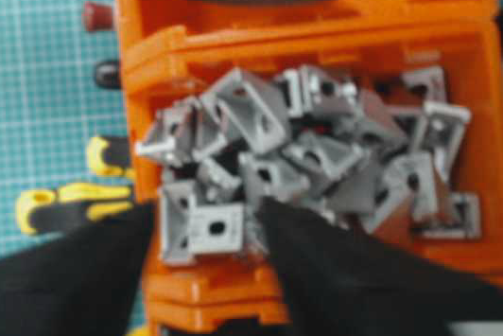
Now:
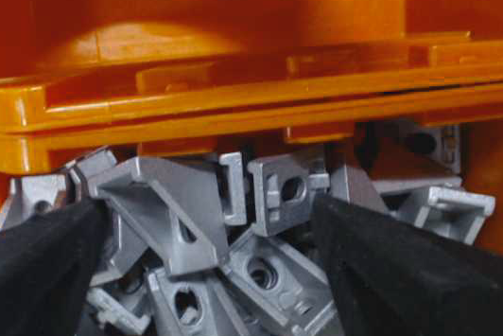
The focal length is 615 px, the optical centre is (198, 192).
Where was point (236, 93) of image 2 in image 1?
[289, 28]
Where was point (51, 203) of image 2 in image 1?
[181, 122]
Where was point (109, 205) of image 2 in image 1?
[219, 108]
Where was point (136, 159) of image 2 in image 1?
[236, 68]
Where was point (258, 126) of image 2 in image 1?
[303, 48]
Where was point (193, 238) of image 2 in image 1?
[268, 130]
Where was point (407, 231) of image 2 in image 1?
on the gripper
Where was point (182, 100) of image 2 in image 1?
[259, 32]
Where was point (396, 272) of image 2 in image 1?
on the gripper
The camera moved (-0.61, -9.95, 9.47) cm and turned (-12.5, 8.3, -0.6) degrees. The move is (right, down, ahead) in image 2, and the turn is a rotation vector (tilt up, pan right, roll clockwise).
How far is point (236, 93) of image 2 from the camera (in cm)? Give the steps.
In image 1: (289, 28)
Lens distortion: small
Corrected for the turn = (289, 28) rotated by (12.5, -8.3, 0.6) degrees = (205, -124)
Shift in y = -124 − 93 = -217 px
Pixels from centre = -124 − 192 = -316 px
Depth = (focal length × move down − pixels from centre × move ahead) ÷ shift = (615 × (-9.95) − (-316) × 9.47) ÷ (-217) = (-6119.25 − (-2992.52)) ÷ (-217) = -3126.73 ÷ (-217) = 14.4 cm
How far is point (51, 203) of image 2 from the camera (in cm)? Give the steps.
In image 1: (181, 122)
Lens distortion: small
Corrected for the turn = (181, 122) rotated by (12.5, -8.3, 0.6) degrees = (89, -23)
Shift in y = -23 − 203 = -226 px
Pixels from centre = -23 − 192 = -215 px
Depth = (focal length × move down − pixels from centre × move ahead) ÷ shift = (615 × (-9.95) − (-215) × 9.47) ÷ (-226) = (-6119.25 − (-2036.05)) ÷ (-226) = -4083.2 ÷ (-226) = 18.1 cm
